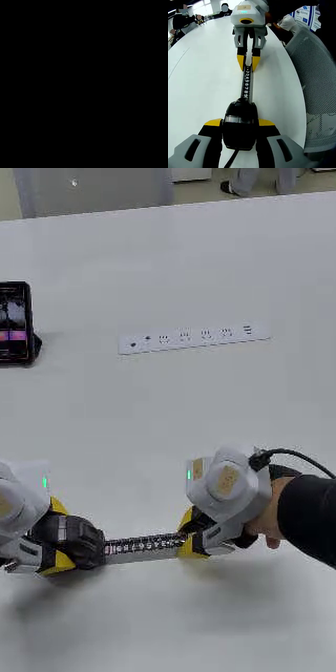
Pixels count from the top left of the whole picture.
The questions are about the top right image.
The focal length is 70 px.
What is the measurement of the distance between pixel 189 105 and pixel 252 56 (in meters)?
0.231

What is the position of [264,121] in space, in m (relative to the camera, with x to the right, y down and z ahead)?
(0.020, 0.053, 0.096)

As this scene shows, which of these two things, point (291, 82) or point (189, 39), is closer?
point (291, 82)

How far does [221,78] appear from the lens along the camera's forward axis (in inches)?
8.12

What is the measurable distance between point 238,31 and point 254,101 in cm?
19.0

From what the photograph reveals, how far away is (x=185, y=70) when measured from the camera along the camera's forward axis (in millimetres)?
220

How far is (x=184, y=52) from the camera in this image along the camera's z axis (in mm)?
305

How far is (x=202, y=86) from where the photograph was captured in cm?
18.9

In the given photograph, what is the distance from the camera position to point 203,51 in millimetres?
282

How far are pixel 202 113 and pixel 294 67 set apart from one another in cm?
33.6

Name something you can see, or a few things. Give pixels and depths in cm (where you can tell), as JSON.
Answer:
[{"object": "black tape measure case", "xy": [240, 122], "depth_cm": 8.0}, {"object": "mesh chair", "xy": [322, 80]}]

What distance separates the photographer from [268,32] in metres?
0.408

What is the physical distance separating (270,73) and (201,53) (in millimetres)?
326

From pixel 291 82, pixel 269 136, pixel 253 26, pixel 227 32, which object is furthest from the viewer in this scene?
pixel 227 32

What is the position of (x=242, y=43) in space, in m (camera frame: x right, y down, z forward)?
(-0.021, -0.111, 0.181)

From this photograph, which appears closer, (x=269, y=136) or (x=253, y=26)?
(x=269, y=136)

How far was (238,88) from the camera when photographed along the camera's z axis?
0.633 feet

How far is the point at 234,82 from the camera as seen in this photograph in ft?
0.661
